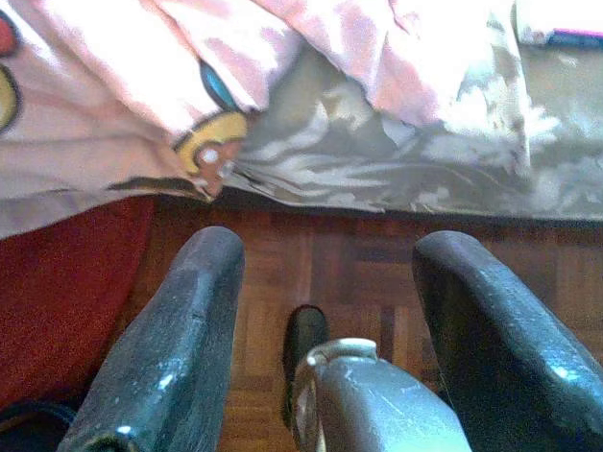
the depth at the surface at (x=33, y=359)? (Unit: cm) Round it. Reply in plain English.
45 cm from the camera.
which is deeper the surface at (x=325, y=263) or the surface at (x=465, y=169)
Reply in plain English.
The surface at (x=325, y=263) is the farther one.
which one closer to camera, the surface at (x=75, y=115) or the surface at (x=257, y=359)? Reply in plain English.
The surface at (x=75, y=115) is in front.
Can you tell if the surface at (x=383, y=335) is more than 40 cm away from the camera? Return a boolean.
True
